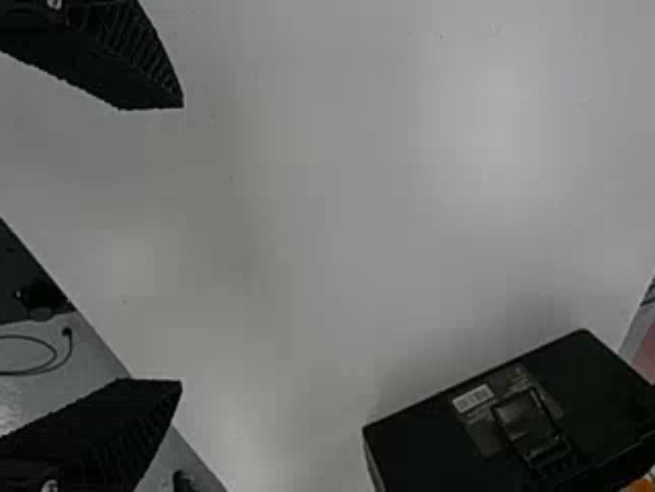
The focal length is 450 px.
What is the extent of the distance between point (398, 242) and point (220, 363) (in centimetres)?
17.8

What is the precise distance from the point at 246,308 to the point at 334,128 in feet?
0.506

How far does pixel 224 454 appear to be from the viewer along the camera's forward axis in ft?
1.492

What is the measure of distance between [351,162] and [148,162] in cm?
12.6

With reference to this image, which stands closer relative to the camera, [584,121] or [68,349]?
[584,121]

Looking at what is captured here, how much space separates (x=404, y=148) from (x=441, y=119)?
0.032m

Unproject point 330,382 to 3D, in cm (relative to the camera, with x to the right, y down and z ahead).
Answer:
(0.3, 13.6, 44.4)

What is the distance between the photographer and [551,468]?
0.445 metres

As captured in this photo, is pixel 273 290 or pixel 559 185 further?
pixel 559 185

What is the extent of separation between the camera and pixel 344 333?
406 mm

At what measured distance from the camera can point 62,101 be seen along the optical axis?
222mm

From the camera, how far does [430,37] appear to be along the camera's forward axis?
26.5cm

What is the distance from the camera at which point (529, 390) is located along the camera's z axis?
0.499 metres

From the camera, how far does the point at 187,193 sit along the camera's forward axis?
273mm

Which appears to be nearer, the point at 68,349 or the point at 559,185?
the point at 559,185

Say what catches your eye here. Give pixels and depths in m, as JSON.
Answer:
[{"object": "toolbox", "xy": [449, 435], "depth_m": 0.491}]

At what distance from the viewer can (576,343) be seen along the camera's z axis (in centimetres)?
55.4

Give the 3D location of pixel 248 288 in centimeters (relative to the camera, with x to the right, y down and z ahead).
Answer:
(-5.8, 3.1, 33.5)
